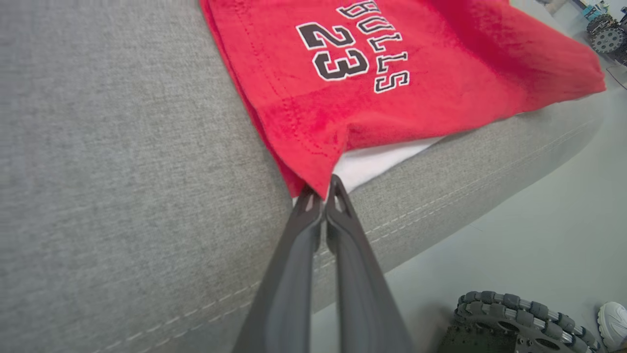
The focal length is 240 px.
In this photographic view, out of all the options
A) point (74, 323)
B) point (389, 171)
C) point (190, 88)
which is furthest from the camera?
point (389, 171)

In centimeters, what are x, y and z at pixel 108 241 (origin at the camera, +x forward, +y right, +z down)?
(7.6, -6.6, 2.4)

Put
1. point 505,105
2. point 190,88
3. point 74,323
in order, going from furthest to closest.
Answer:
point 505,105, point 190,88, point 74,323

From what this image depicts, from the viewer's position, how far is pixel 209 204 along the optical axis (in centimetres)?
9.0

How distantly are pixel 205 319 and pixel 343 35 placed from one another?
144 mm

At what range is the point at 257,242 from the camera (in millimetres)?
95

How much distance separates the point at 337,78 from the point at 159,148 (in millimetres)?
83

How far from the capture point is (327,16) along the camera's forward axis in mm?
128

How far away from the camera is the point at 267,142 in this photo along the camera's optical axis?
4.05 inches

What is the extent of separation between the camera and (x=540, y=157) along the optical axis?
21.5 centimetres

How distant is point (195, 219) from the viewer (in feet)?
0.287

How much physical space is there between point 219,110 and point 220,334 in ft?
0.284

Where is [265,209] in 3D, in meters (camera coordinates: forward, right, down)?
(0.098, -0.019, 0.016)

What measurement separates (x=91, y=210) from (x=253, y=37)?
94 millimetres

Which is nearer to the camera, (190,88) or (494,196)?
(190,88)

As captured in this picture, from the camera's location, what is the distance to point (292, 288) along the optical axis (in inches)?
2.31

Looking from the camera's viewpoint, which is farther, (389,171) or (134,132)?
(389,171)

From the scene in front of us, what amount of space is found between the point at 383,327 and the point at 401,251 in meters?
0.094

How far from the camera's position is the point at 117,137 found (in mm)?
83

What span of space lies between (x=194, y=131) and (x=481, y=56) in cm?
20.0

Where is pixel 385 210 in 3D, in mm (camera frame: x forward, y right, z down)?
(125, 39, 21)

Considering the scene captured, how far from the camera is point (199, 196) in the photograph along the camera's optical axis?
3.52 inches

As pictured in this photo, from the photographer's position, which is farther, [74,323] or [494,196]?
[494,196]
